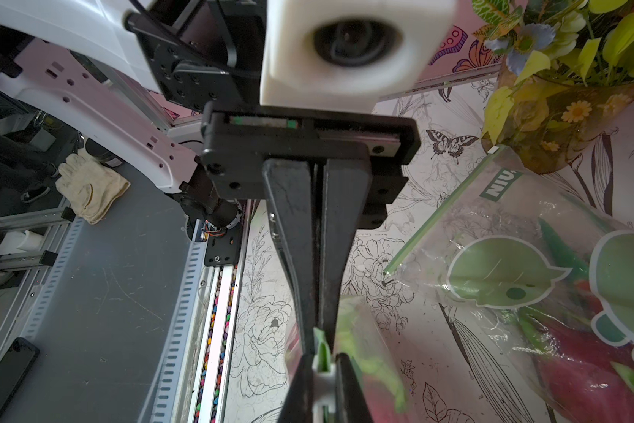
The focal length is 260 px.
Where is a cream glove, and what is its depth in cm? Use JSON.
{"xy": [90, 184], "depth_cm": 66.4}
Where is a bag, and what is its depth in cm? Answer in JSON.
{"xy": [576, 292], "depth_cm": 26.4}
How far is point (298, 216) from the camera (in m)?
0.103
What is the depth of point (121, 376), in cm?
45.5
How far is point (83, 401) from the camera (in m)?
0.453
